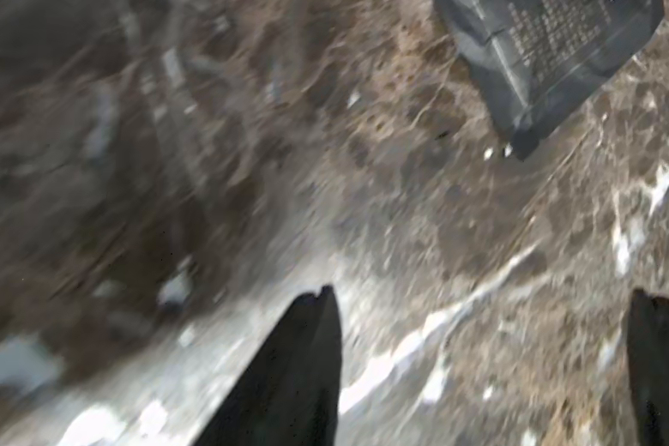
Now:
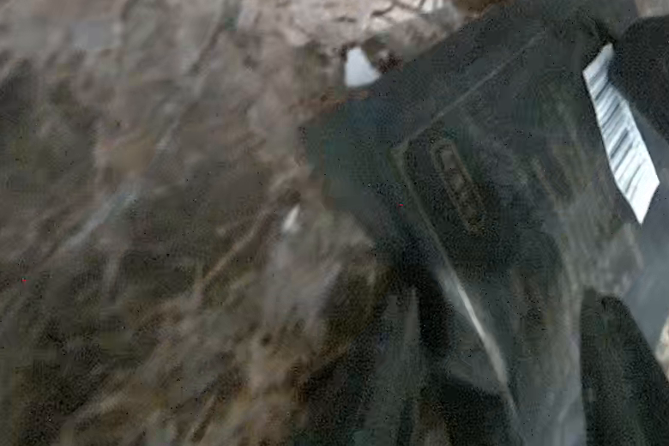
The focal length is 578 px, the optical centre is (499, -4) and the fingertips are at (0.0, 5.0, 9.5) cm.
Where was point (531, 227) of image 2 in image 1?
out of view
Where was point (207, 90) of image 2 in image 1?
out of view
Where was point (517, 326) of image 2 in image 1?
[513, 34]
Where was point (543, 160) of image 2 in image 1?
out of view
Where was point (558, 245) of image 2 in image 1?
out of view
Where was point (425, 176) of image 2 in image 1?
out of view
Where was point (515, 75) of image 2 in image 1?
out of view
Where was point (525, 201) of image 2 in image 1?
out of view
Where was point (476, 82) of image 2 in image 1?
out of view
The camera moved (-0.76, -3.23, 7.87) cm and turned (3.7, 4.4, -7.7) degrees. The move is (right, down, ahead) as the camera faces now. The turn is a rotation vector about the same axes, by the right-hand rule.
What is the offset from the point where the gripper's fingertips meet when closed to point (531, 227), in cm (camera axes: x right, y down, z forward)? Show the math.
Match in image 1: out of view, so can't triangulate
Depth by eye ≈ 10.8 cm
Right of the camera ≈ 0.6 cm
Down from the camera ≈ 4.1 cm
From the fingertips = (right, down, depth) - fingertips = (0.6, 4.1, 10.8) - (0.0, 5.0, 9.5) = (0.6, -0.9, 1.3) cm
Between the fingers? no
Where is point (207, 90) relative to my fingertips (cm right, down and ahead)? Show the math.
Match in image 1: out of view, so can't triangulate
Depth by eye ≈ 8.2 cm
Right of the camera = (x - centre x) · depth / focal length = (207 - 499) · 8.2 / 578 = -4.1 cm
Down from the camera = (y - centre y) · depth / focal length = (90 - (-4)) · 8.2 / 578 = 1.3 cm
From the fingertips = (right, down, depth) - fingertips = (-4.1, 1.3, 8.2) - (0.0, 5.0, 9.5) = (-4.1, -3.7, -1.3) cm
Between the fingers? no
